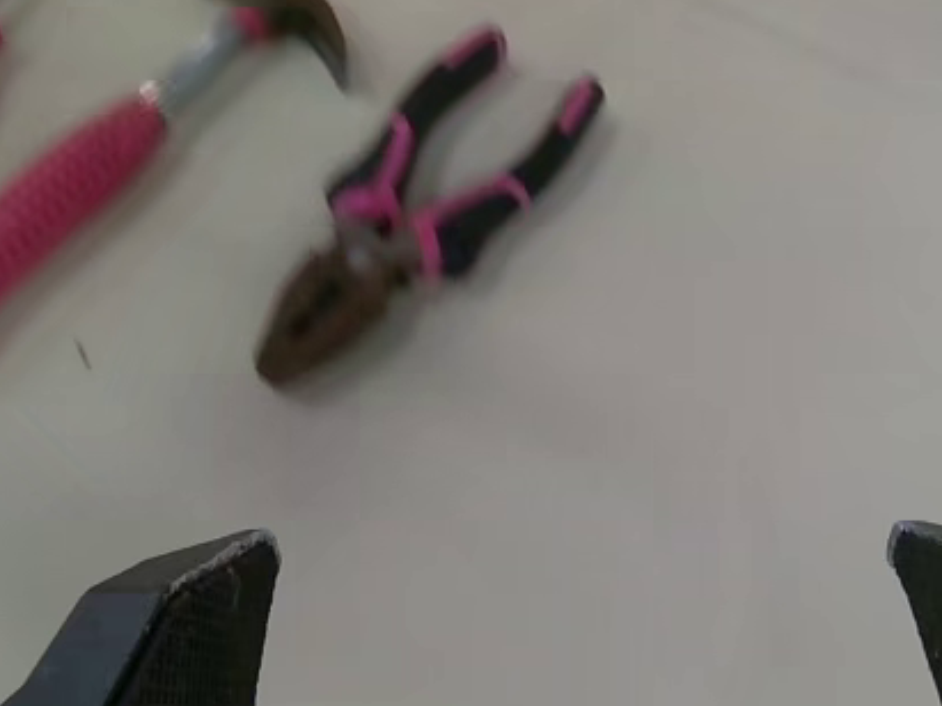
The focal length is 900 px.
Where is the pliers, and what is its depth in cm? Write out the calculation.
Location: (386, 244)
Endpoints: (356, 164), (473, 267)
Apparent span = √((473 - 356)² + (267 - 164)²) = 156 px
Actual span ≈ 4.6 cm
Distance from the camera = focal length × actual span / apparent span = 900 × 4.6 / 156 = 26.5 cm
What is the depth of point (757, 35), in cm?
33.0
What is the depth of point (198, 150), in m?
0.264
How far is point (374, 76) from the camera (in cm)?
28.6
